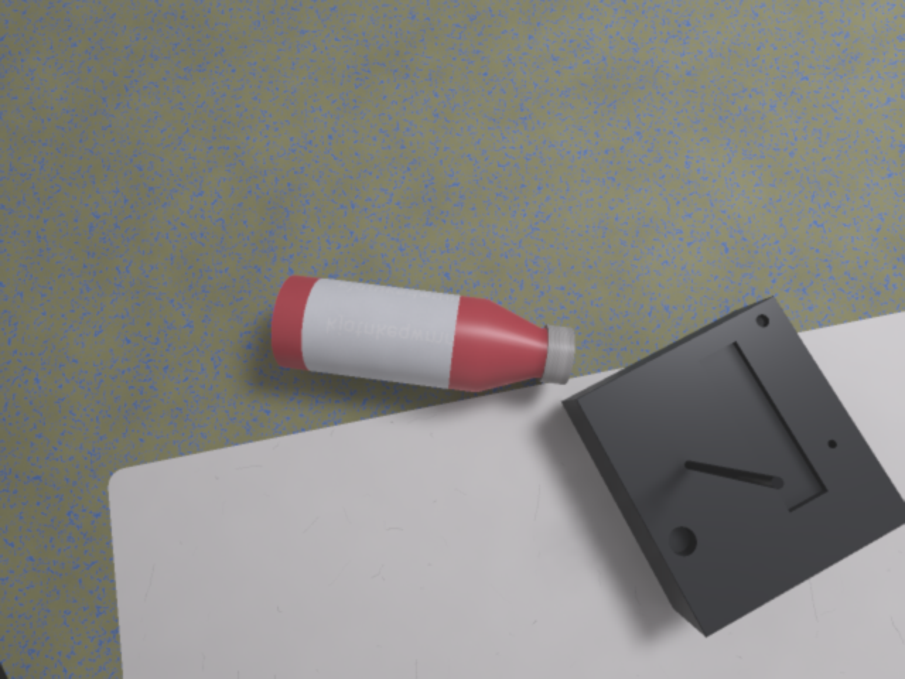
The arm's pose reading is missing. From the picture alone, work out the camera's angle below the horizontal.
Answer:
~81 degrees
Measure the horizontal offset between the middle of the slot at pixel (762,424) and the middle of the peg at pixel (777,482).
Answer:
~0.04 m
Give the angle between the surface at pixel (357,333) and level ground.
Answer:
~13 degrees
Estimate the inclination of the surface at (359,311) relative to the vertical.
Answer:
~78 degrees
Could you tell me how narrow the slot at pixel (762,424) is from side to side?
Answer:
~0.02 m
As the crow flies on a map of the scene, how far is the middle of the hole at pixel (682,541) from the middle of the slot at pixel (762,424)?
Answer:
~0.07 m
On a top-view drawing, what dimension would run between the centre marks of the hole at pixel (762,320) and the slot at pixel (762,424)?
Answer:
~0.05 m
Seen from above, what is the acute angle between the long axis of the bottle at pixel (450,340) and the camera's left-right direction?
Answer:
~7 degrees
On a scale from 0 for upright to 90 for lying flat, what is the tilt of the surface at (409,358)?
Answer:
~55 degrees
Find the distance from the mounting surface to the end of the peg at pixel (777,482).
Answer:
~0.06 m
